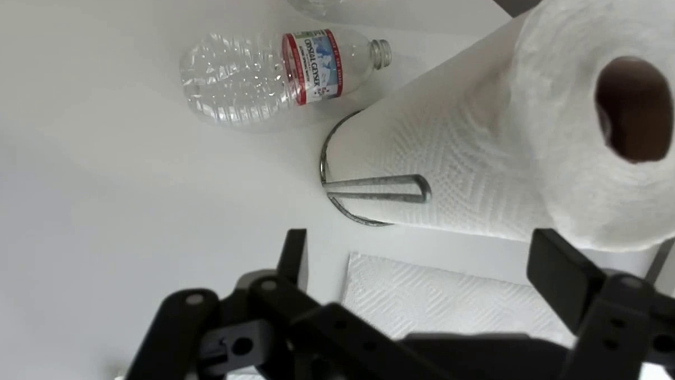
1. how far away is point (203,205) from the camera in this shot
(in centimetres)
Close to 40.6 cm.
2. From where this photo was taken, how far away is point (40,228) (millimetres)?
About 372 mm from the camera.
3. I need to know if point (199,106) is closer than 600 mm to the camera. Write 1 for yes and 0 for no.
1
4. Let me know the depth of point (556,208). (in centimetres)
Around 15.0 cm.
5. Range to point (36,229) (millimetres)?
I'd say 371 mm.
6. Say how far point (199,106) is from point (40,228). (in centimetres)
Estimated: 17.8 cm.
